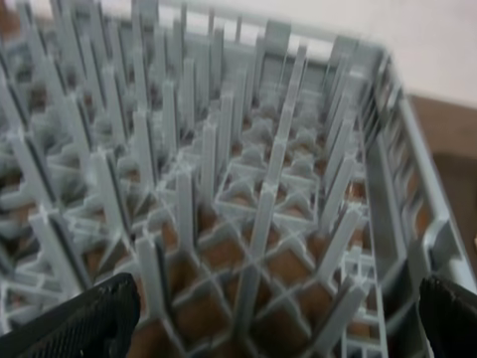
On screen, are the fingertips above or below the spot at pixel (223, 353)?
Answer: The fingertips appear above the spot at pixel (223, 353) in the photo.
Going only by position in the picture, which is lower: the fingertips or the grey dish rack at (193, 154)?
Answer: In the picture, the fingertips appear lower than the grey dish rack at (193, 154).
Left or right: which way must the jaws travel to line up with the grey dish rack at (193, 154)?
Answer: Pretty sure it's left.
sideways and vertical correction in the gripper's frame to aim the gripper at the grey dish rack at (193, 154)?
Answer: It's 82 mm to the left and 45 mm down in the gripper's frame.
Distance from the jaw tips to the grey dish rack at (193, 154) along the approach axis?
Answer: Something like 225 mm.
